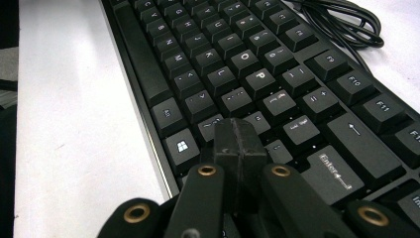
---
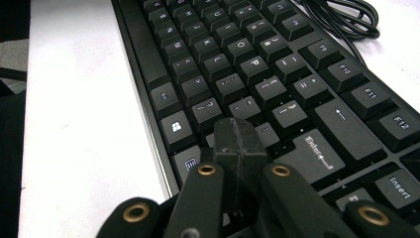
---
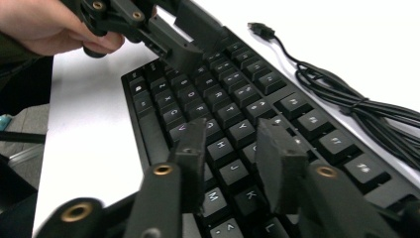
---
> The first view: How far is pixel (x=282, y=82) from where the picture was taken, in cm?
12.7 cm.
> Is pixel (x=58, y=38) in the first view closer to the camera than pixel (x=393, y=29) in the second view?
No.
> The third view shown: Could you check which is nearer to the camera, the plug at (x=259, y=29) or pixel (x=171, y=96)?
Pixel (x=171, y=96).
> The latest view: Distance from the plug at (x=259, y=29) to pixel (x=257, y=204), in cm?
19.2 cm.
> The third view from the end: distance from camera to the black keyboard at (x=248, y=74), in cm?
13.4 cm.
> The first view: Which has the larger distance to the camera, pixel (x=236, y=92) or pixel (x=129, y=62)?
Pixel (x=129, y=62).
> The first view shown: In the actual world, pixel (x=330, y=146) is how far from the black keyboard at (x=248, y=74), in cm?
6.2 cm.
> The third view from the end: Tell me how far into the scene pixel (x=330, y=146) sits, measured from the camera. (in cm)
10.2 cm.
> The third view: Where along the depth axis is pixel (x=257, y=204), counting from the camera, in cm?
11.5 cm.
